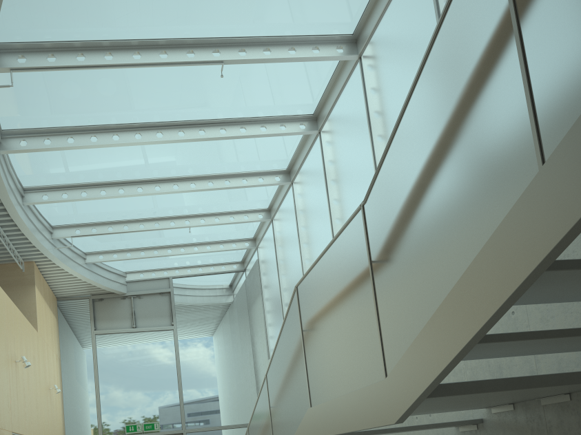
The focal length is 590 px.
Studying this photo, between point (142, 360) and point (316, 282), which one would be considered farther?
point (142, 360)

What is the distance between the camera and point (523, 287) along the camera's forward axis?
204cm

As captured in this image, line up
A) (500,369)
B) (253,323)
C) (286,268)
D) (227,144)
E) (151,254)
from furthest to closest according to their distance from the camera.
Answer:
(253,323) → (151,254) → (286,268) → (227,144) → (500,369)

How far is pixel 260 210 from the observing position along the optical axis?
12.4m

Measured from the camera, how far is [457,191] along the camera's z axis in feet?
8.15

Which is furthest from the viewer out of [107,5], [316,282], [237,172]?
[237,172]

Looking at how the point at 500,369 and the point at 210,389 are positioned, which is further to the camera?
the point at 210,389

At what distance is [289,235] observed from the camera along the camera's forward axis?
11159mm

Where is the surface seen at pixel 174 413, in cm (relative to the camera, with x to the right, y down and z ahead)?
(-283, 467, 1358)

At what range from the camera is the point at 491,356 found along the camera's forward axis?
2.93 metres

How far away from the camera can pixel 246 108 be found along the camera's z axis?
8829 millimetres

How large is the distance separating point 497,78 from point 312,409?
9.33ft

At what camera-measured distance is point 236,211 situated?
40.2ft

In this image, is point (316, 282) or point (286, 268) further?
point (286, 268)

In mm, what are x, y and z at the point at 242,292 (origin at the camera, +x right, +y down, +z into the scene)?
(-1246, 1912, 15236)

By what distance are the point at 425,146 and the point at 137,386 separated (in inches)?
491

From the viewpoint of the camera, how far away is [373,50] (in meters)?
7.48

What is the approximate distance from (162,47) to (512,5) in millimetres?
5617

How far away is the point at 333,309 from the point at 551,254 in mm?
2126

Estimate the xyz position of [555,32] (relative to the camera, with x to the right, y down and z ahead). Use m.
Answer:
(0.79, -0.53, 2.00)

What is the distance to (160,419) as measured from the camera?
13.4 metres

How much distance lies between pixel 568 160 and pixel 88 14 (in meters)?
5.84

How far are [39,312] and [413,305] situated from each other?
10.3 meters
